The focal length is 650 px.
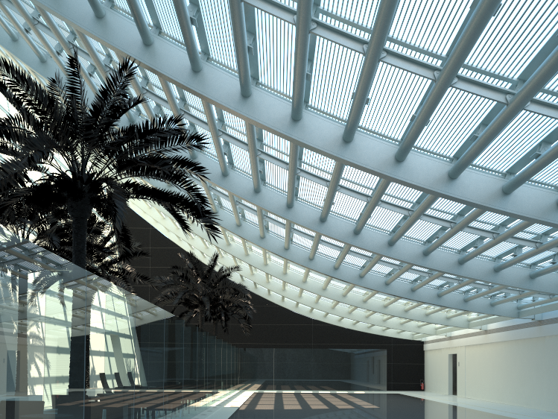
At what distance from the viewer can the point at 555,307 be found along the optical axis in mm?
19952

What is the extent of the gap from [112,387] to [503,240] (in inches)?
354

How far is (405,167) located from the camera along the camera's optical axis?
11504 millimetres

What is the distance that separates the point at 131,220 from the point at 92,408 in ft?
117

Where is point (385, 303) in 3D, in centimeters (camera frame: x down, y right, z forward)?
(411, 474, 2863)

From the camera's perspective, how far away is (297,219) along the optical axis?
57.5ft

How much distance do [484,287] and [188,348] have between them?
9.47 meters

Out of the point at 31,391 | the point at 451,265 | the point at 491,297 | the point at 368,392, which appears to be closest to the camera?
the point at 31,391

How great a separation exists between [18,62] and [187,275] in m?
11.0

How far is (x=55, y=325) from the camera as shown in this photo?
22.9ft

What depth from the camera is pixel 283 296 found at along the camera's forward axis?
3541cm

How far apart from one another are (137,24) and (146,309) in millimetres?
4765

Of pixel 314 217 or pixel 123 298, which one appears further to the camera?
pixel 314 217

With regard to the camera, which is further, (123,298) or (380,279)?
(380,279)

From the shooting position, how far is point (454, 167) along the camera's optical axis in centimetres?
1111

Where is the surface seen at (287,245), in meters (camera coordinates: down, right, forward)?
(1.26, 0.29, 22.76)

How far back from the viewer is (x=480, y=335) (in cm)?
2959

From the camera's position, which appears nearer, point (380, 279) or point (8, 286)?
point (8, 286)

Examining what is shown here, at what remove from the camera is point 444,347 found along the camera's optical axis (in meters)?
35.9

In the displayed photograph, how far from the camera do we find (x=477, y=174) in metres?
11.5

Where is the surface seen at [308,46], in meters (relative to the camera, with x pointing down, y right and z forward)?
(-2.12, 0.40, 9.31)

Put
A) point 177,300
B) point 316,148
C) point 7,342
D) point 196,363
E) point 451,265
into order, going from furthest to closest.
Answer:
1. point 177,300
2. point 196,363
3. point 451,265
4. point 316,148
5. point 7,342

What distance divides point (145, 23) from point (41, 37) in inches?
228
